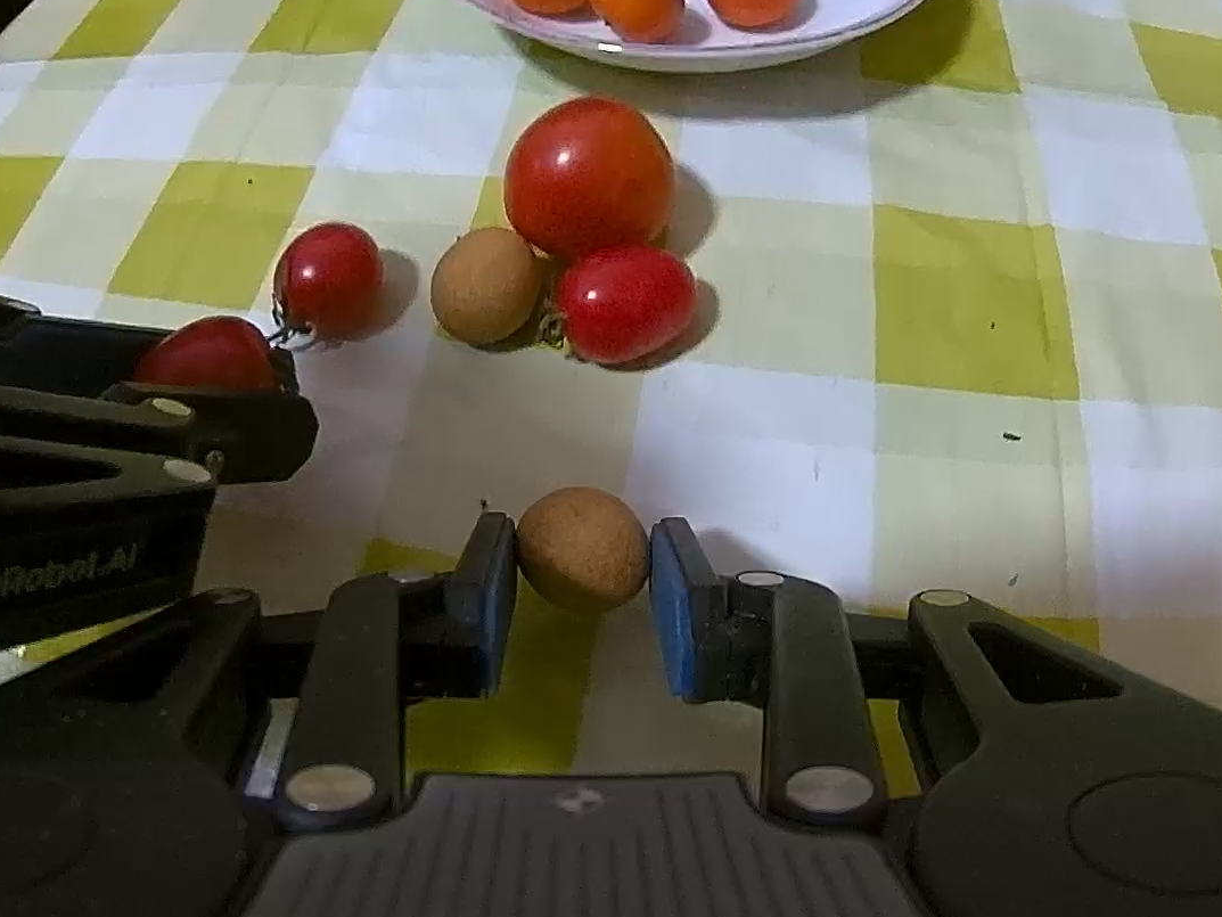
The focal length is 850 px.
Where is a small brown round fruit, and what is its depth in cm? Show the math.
Position in the image: (582, 549)
Edge pixels: (581, 486), (581, 611)
Size in pixels = 611 - 486 = 125 px
True size ≈ 2.1 cm
Distance = focal length × true size / size in pixels = 850 × 2.1 / 125 = 14.3 cm
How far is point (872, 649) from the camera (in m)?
0.089
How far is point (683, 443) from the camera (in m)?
0.199
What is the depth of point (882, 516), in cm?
18.3
